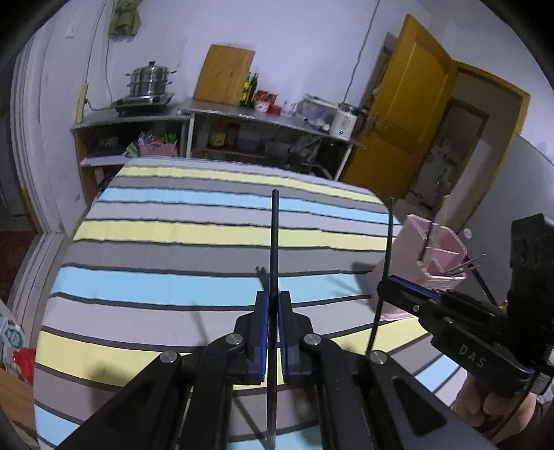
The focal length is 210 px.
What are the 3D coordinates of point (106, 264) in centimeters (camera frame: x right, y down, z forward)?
(-23.4, 3.2, 22.8)

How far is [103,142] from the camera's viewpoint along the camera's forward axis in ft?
2.88

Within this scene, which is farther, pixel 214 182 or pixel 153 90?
pixel 153 90

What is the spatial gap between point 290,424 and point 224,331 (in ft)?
0.43

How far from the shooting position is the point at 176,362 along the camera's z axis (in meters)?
0.06

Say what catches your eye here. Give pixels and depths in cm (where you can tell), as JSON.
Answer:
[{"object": "cutting board", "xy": [223, 74], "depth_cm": 106.7}, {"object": "yellow door", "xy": [405, 103], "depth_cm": 114.4}, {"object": "steamer pot", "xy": [150, 81], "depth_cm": 77.2}, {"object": "black chopstick", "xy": [275, 242]}, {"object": "striped tablecloth", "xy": [172, 242], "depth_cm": 29.5}]

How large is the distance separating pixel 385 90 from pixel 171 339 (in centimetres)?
171.5

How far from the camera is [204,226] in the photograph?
338 mm

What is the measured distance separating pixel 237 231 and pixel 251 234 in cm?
2.3

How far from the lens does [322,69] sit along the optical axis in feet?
3.92

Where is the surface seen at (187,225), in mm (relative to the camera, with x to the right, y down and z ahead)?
(-142, -27, 329)

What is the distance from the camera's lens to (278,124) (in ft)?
3.44

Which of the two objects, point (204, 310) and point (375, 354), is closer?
point (375, 354)

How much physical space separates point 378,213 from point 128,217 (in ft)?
2.02

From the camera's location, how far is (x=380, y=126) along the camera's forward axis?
1275mm

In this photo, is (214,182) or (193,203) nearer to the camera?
(193,203)

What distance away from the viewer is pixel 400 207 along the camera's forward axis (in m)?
2.68

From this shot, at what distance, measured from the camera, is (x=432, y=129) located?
1.35 m
